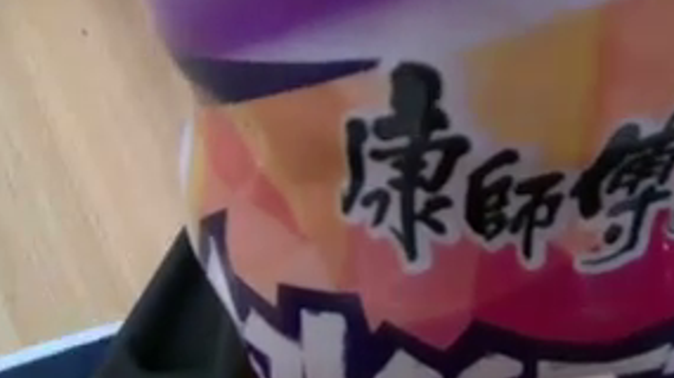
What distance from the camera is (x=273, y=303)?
70 millimetres

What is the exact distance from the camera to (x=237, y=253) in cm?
6.9

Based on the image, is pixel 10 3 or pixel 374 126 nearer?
pixel 374 126

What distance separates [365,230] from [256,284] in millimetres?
13

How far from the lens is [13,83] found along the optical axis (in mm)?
305

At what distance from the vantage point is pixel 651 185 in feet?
0.190

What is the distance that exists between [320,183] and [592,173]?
21mm

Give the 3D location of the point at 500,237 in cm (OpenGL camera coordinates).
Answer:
(1.3, -0.4, -6.0)

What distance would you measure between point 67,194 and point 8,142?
2.8 centimetres

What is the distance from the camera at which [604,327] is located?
0.064 meters

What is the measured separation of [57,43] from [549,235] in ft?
1.051

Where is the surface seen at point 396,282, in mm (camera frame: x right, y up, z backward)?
(5, -8, -64)

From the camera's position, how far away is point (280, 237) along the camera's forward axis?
65 mm

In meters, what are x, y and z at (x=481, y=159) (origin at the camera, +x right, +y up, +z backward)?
(0.011, 0.002, -0.057)

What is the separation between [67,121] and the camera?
32.2cm

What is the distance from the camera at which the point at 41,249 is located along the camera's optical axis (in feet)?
0.889

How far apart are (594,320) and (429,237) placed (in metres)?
0.016

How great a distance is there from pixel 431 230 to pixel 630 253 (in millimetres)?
16

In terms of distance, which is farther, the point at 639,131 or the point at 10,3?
the point at 10,3

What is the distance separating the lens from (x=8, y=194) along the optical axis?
272mm
